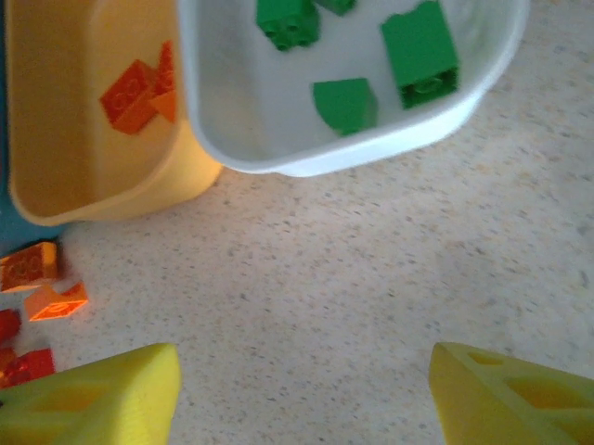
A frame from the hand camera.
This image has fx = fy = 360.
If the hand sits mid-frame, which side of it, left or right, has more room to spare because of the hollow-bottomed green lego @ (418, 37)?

left

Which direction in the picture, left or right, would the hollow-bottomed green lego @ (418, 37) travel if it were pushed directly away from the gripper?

right

